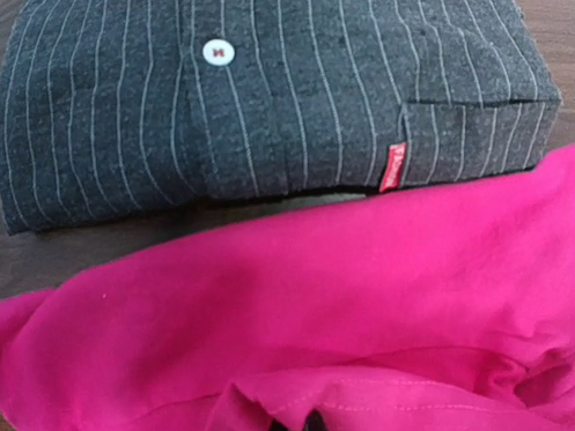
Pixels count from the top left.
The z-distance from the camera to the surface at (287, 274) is 14cm.
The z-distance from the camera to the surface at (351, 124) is 13cm.
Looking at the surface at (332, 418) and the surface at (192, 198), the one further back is the surface at (192, 198).
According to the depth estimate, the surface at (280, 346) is 14cm from the camera.
